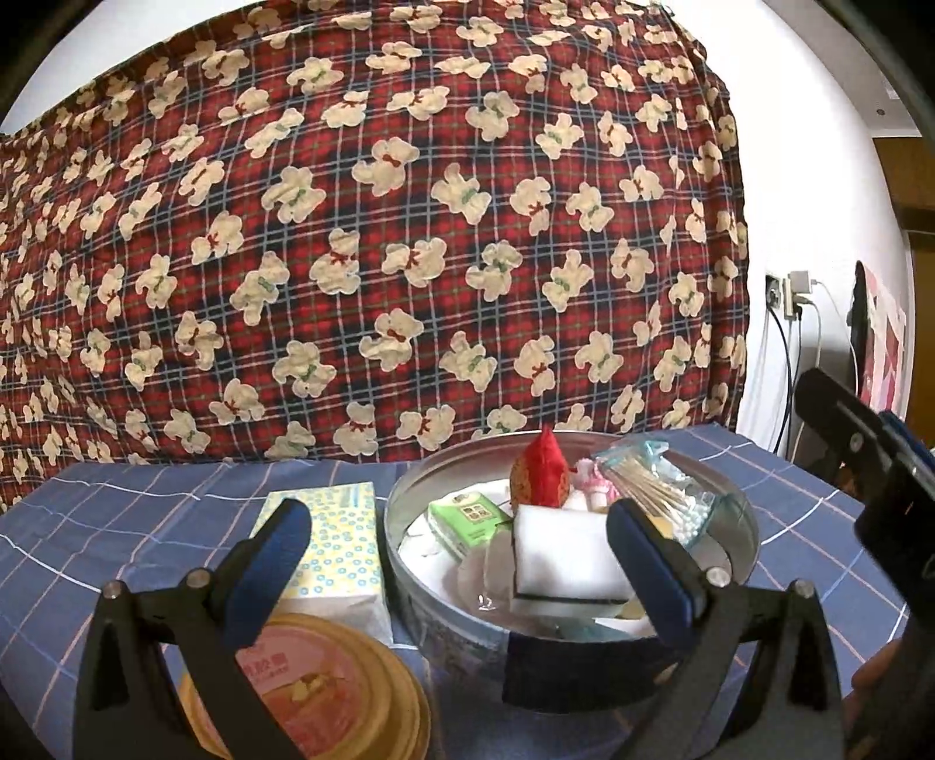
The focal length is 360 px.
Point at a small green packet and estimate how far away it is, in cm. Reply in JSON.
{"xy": [467, 517], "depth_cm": 26.6}
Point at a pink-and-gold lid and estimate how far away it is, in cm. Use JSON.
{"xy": [328, 695], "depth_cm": 9.8}
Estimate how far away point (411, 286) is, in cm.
39.5
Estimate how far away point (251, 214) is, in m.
0.323
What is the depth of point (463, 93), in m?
0.320
